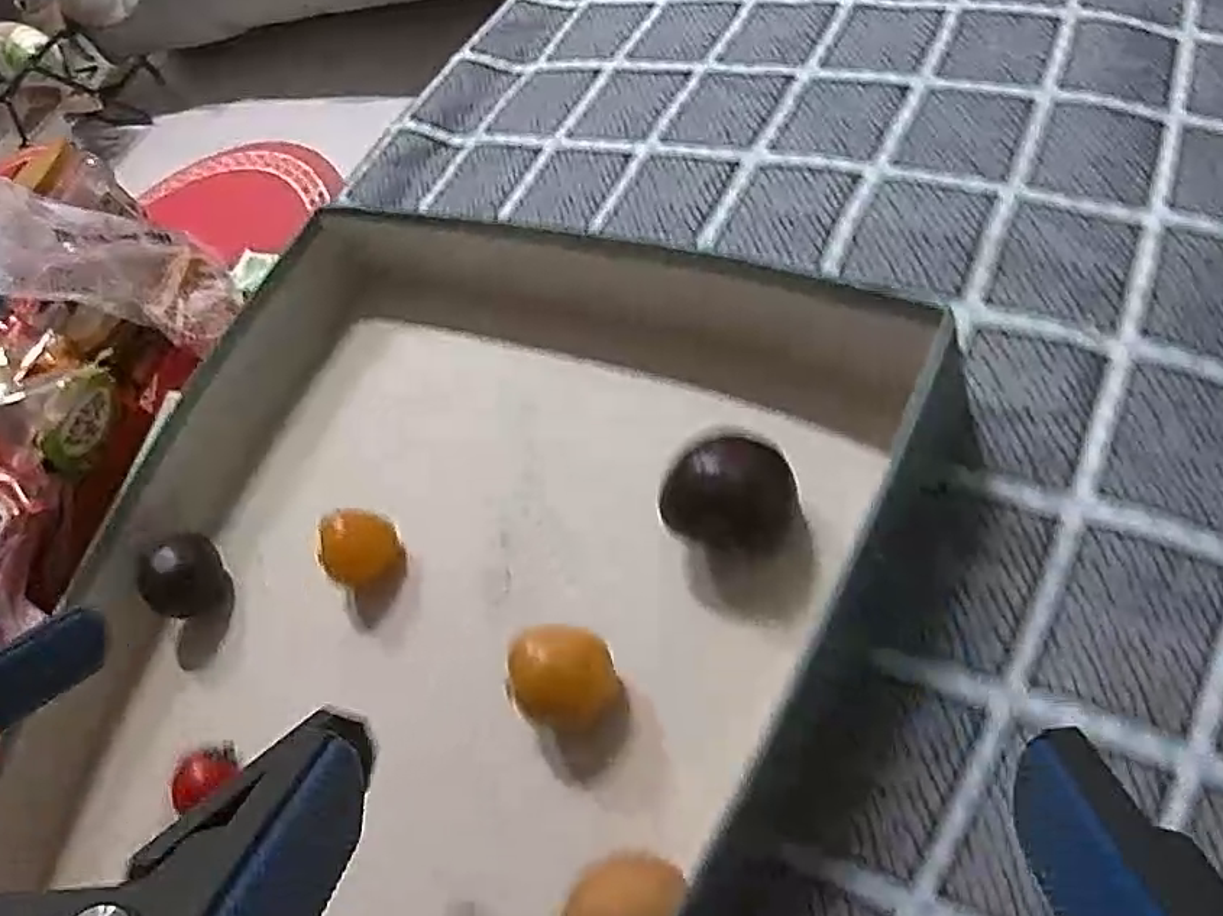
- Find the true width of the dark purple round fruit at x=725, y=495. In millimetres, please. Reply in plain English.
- The span of the dark purple round fruit at x=725, y=495 from edge to edge is 26 millimetres.
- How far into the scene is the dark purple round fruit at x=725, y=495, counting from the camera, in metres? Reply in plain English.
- The range from the camera to the dark purple round fruit at x=725, y=495 is 0.175 metres.
